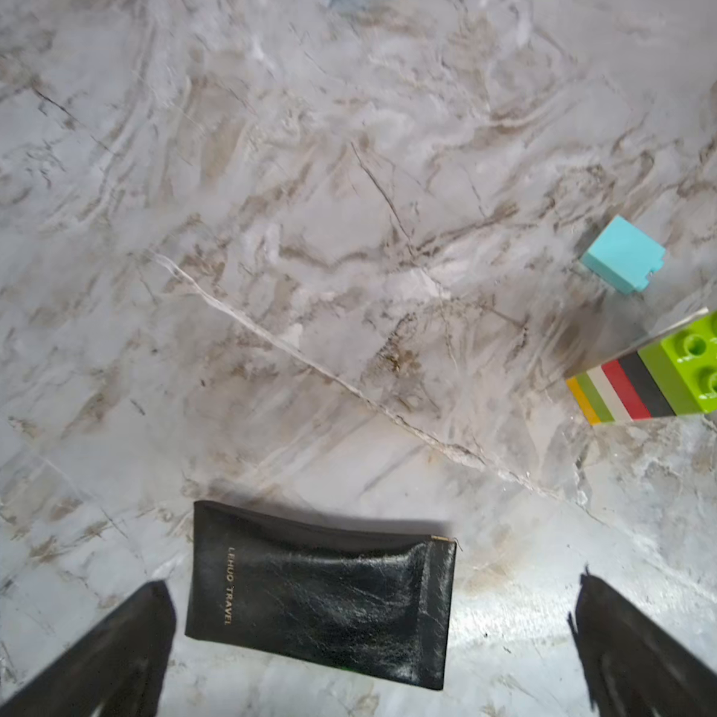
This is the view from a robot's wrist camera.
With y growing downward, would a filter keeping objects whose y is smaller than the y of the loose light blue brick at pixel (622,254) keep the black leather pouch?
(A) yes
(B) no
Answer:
B
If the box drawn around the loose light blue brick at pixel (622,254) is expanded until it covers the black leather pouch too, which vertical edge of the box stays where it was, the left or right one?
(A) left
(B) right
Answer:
B
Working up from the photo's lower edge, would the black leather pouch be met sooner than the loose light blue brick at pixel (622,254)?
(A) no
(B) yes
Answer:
B
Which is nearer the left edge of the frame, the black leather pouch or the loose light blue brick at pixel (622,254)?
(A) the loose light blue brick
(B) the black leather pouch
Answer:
B
